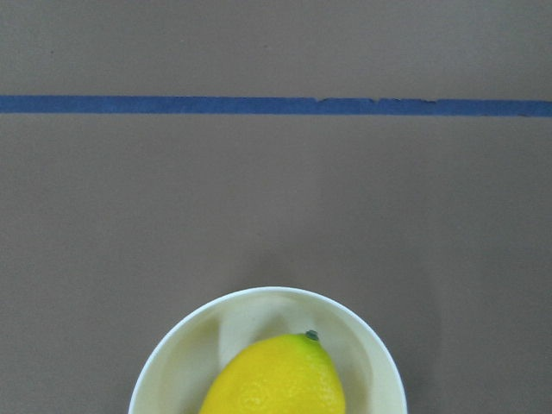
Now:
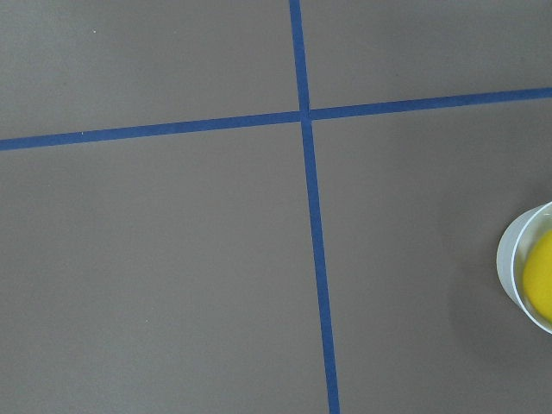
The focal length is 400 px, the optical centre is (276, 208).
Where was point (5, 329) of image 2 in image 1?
out of view
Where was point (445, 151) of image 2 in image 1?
[101, 185]
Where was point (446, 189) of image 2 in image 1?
[96, 247]
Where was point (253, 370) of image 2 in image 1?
out of view
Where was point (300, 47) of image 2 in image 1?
out of view
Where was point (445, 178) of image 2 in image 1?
[96, 230]
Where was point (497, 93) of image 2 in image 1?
[196, 101]
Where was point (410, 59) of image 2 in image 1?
[61, 34]
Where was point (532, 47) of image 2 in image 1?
[259, 36]
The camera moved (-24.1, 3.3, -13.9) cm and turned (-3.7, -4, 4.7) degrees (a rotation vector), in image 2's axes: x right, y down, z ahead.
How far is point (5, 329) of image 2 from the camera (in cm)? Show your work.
Match in image 1: out of view, so can't triangulate
Depth by eye ≈ 37.4 cm
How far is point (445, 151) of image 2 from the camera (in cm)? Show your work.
Match in image 1: (101, 185)
Lens distortion: small
Without the rotation = (101, 185) rotated by (3.7, 4, -4.7) degrees = (130, 173)
Parallax in x = 130 - 445 = -315 px
Pixels from centre = 130 - 276 = -146 px
Depth = (focal length × move right - pixels from centre × move ahead) / parallax = (400 × (-24.1) - (-146) × (-13.9)) / (-315) = (-9640 - 2029.4) / (-315) = -11669.4 / (-315) = 37.0 cm
